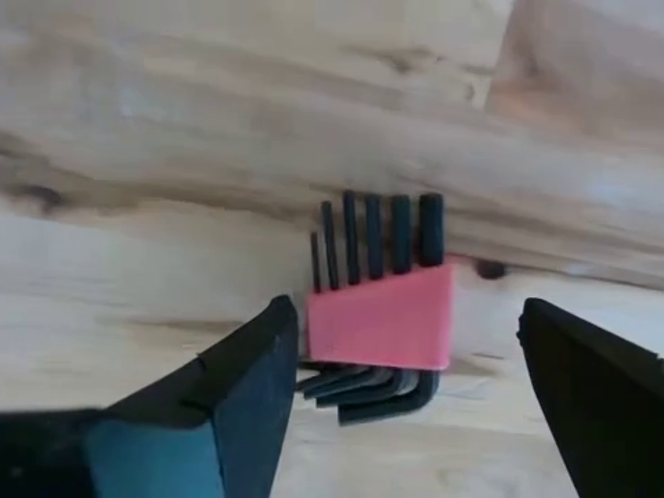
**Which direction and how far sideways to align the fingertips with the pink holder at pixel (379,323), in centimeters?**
Left 1.1 cm.

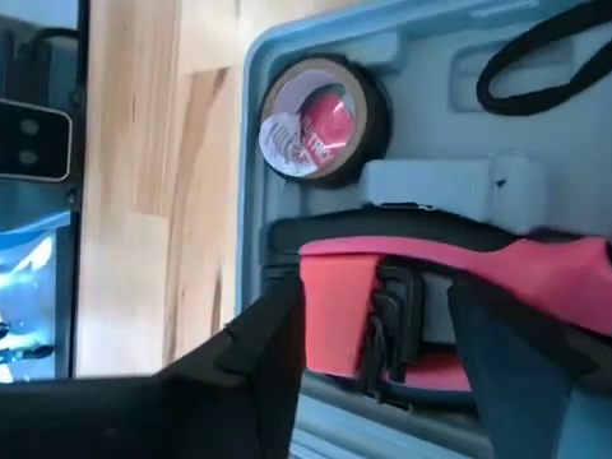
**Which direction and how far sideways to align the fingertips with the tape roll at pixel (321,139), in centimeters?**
Left 1.8 cm.

